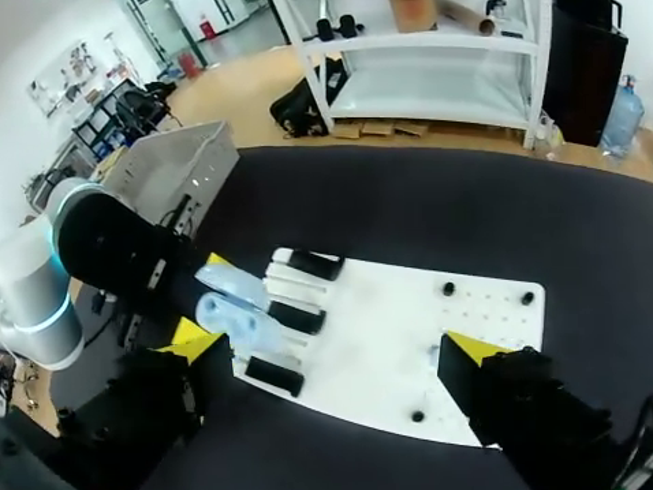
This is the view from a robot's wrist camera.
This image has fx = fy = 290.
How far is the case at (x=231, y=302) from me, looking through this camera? 0.156 meters
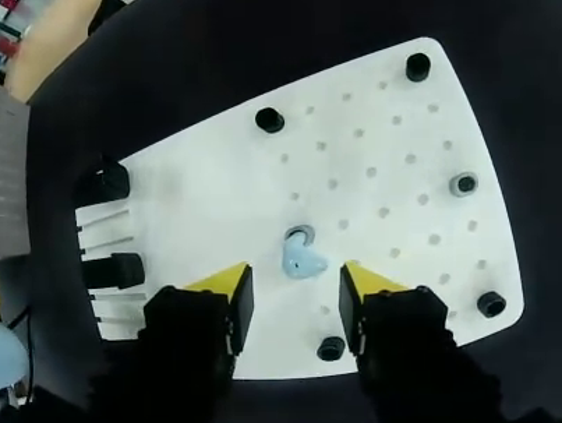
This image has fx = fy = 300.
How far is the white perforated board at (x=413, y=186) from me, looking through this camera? 0.129 meters
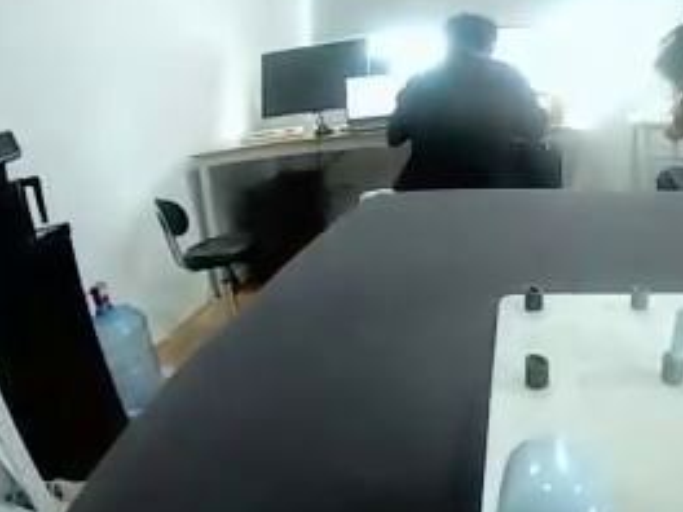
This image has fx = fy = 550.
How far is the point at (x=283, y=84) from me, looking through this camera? 2.608 meters
